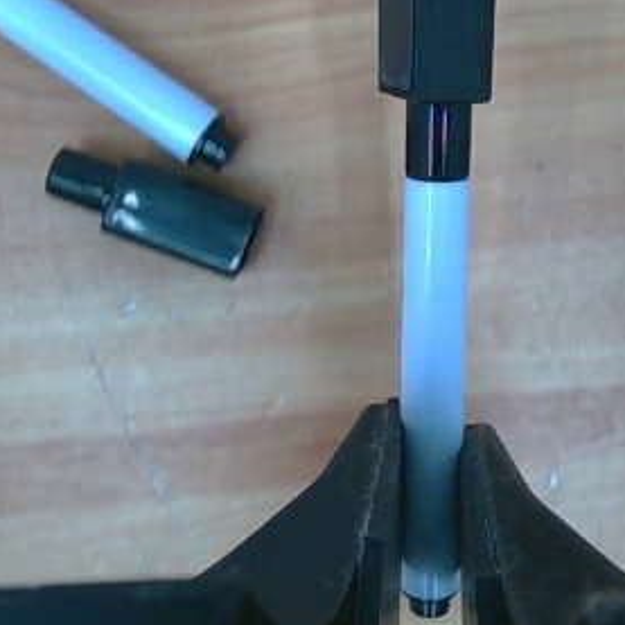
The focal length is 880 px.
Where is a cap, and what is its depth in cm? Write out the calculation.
Position in the image: (150, 206)
Edge pixels: (51, 170), (250, 242)
Size in the image = √((250 - 51)² + (242 - 170)²) = 212 px
True size ≈ 3.3 cm
Distance = focal length × true size / size in the image = 880 × 3.3 / 212 = 13.7 cm
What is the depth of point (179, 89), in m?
0.142
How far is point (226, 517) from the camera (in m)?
0.164
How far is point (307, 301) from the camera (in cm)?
15.8
